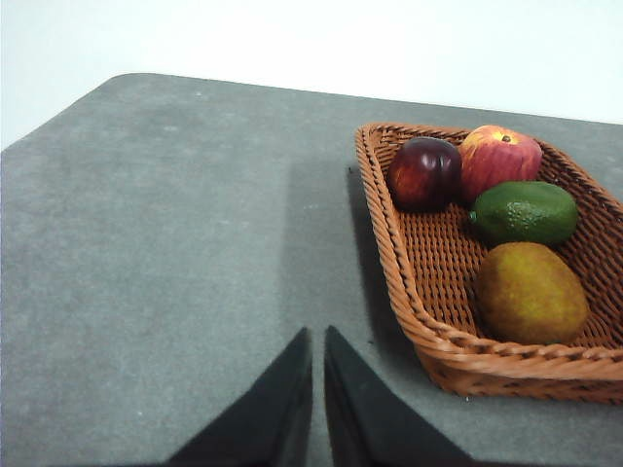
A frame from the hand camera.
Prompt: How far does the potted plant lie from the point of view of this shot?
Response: I can't see the potted plant here.

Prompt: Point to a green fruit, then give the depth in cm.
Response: (x=524, y=211), 33.4 centimetres

